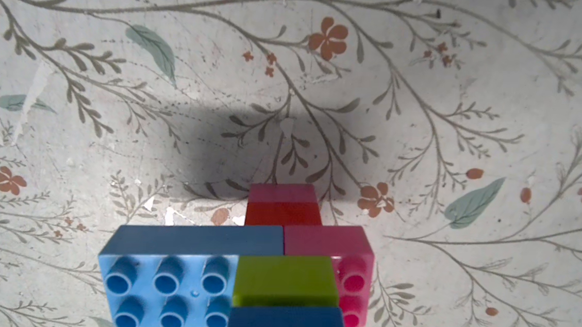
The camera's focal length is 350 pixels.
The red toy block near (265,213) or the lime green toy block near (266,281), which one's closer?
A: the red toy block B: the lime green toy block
B
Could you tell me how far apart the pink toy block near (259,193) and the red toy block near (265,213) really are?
0.018 meters
